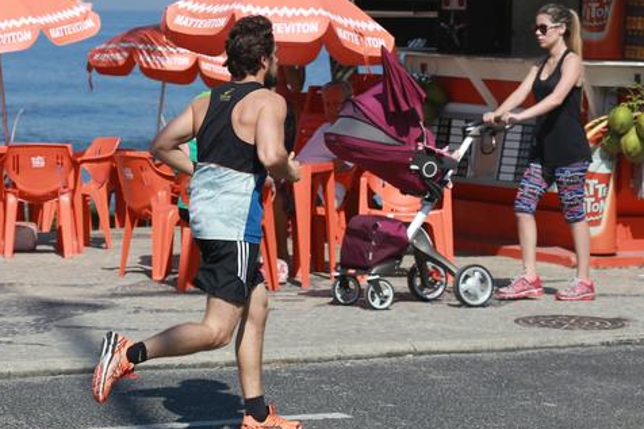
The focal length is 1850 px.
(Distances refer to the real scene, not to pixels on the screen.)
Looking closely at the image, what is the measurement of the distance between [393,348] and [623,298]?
2.91 meters

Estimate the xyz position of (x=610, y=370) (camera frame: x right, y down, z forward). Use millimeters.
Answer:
(1509, 813, 9728)

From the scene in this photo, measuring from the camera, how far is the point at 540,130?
11989 mm

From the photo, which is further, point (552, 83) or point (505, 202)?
point (505, 202)

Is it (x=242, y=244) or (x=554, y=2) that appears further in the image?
(x=554, y=2)

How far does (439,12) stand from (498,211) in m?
2.17

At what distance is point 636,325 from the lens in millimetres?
11134

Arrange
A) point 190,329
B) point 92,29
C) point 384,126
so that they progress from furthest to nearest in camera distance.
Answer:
point 92,29, point 384,126, point 190,329

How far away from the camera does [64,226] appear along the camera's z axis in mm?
14669

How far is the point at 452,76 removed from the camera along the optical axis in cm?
1540

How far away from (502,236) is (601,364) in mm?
5263

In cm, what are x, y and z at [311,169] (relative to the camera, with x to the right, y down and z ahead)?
(-7, -31, 1271)

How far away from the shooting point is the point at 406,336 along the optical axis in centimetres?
1046

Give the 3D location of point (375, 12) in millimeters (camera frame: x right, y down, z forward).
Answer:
(510, -1925, 17648)

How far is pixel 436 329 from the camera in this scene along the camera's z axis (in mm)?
10762

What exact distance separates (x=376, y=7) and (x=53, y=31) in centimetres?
422

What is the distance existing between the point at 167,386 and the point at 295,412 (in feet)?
2.91

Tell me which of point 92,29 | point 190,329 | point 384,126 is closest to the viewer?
point 190,329

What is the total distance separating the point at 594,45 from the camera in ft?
48.2

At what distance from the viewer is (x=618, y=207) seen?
14384 mm

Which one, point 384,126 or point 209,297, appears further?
point 384,126

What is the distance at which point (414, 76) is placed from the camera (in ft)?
51.0

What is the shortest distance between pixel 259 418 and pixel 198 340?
0.44 m
